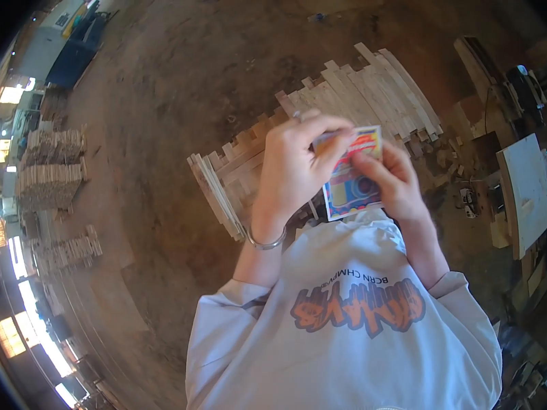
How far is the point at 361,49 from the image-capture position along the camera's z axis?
0.673 meters

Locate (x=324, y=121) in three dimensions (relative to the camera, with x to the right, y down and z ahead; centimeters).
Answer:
(5.0, -8.5, 19.8)

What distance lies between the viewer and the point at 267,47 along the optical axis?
1.344 metres

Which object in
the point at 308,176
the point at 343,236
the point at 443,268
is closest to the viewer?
the point at 308,176

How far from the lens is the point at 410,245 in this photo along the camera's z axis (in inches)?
10.85

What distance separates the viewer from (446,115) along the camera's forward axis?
1043 mm

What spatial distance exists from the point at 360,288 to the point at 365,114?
70.7 centimetres

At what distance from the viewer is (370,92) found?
702 mm

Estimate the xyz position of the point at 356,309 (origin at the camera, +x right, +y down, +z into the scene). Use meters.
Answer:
(0.100, 0.127, 0.218)

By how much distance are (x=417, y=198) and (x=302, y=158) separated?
0.156 metres

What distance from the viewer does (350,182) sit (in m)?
0.238

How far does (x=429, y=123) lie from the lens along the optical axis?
650mm

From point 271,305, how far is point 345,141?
0.813 feet

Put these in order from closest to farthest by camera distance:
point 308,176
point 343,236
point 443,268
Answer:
point 308,176 < point 443,268 < point 343,236

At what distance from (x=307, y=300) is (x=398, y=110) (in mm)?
803

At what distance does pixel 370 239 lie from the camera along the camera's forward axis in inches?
15.20

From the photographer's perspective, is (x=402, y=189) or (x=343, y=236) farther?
(x=343, y=236)

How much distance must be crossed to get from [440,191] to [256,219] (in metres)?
1.440

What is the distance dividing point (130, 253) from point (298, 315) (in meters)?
2.189

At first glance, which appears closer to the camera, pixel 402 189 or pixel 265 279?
pixel 402 189

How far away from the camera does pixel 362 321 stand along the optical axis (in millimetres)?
201

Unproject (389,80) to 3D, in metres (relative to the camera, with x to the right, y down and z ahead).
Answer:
(0.474, -0.531, 0.667)
